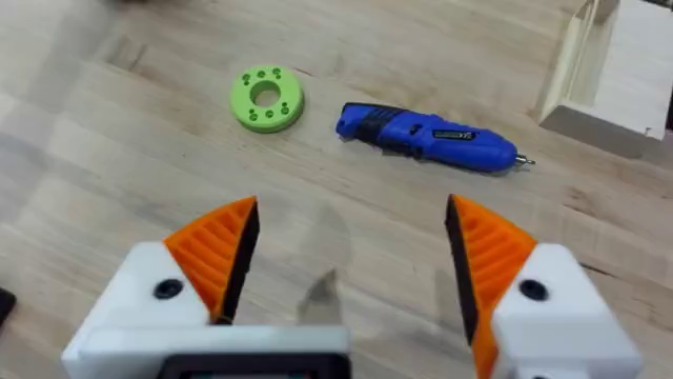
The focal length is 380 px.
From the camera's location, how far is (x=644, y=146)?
0.43 metres

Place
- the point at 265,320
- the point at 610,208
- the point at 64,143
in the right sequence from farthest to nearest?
the point at 64,143, the point at 610,208, the point at 265,320

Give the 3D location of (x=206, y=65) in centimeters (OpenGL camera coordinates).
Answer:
(-17.8, 15.6, -50.8)

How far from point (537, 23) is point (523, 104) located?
0.433 ft

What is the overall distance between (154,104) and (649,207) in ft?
2.00

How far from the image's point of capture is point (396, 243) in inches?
16.95

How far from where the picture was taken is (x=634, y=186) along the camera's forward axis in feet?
1.48

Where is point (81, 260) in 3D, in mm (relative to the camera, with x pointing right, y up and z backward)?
(-290, -86, -429)

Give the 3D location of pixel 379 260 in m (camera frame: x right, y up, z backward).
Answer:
(0.042, -0.085, -0.425)

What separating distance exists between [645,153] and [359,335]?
402mm

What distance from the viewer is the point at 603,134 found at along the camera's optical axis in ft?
1.46

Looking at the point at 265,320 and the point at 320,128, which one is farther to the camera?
the point at 320,128

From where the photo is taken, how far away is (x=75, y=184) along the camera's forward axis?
0.46 m

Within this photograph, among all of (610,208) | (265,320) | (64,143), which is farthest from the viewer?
(64,143)

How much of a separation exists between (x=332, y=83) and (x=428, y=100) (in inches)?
4.89

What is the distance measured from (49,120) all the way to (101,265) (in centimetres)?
20.7

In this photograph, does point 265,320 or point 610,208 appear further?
point 610,208

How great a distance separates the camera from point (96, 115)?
0.49 meters

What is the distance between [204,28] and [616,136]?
0.53 metres

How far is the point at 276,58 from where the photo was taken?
1.676 feet

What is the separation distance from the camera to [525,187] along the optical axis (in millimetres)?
450

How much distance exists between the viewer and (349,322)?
40.5 cm
